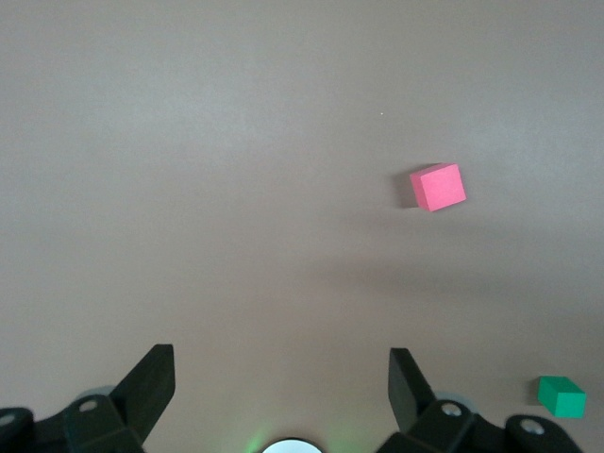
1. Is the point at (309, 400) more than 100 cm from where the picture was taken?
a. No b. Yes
a.
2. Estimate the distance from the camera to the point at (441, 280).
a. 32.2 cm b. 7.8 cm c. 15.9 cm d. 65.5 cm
d.
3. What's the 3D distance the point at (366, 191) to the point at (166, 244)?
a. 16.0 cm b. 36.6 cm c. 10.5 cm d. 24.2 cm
b.
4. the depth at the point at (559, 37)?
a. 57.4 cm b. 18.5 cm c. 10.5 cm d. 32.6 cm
a.
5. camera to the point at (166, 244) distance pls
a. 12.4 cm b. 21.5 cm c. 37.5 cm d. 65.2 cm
d.
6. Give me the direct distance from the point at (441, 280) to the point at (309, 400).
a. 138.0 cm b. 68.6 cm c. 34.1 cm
c.
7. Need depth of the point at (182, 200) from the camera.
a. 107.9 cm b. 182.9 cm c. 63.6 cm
c.
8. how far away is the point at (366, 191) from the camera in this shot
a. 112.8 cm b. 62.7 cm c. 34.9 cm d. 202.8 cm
b.
